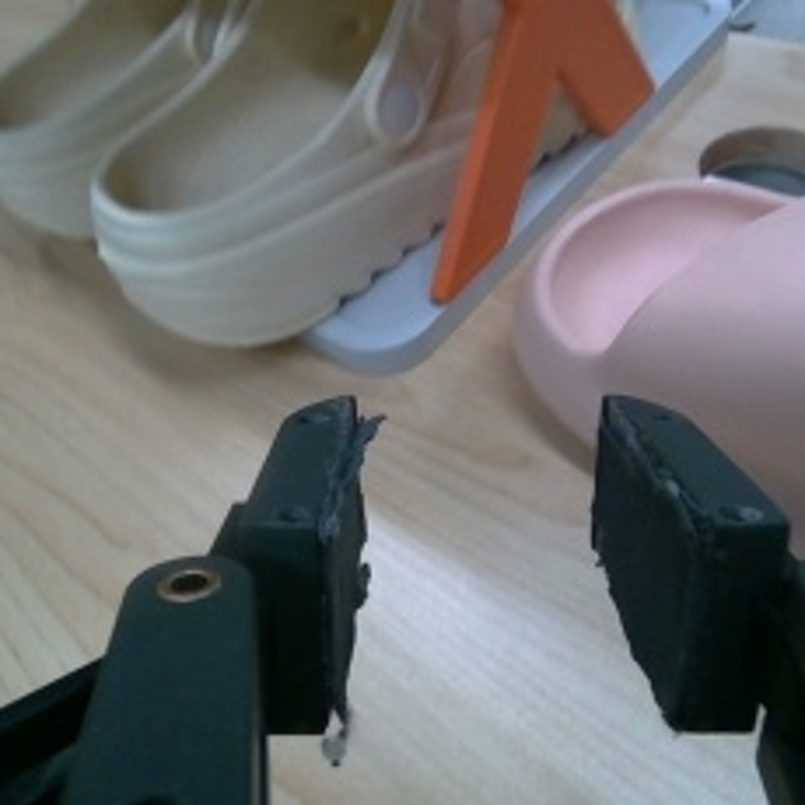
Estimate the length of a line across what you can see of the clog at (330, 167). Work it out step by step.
Physical size: about 9.6 cm
Edge pixels: (221, 66), (414, 244)
Size in the image = sqrt((414 - 221)^2 + (244 - 66)^2) = 263 px
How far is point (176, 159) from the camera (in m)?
0.271
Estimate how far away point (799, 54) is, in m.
0.332
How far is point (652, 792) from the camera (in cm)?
17.3
